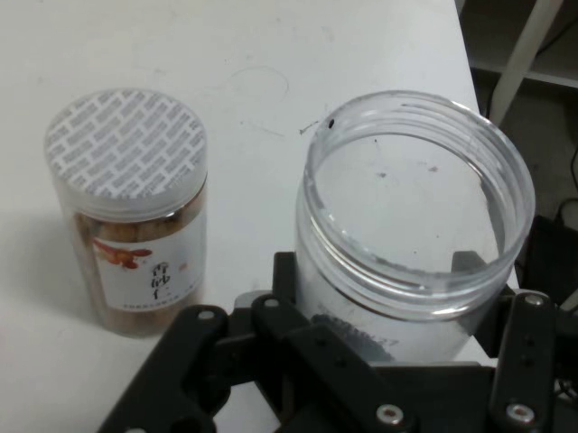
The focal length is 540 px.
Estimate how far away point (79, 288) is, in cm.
30.9
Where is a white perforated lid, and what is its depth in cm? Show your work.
Location: (125, 149)
Opposite edges: (46, 157), (205, 153)
Size in the image = √((205 - 46)² + (157 - 153)²) = 159 px
Real size ≈ 6.0 cm
Depth = focal length × real size / size in the image = 540 × 6.0 / 159 = 20.4 cm
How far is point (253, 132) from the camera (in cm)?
40.6
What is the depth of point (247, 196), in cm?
36.6
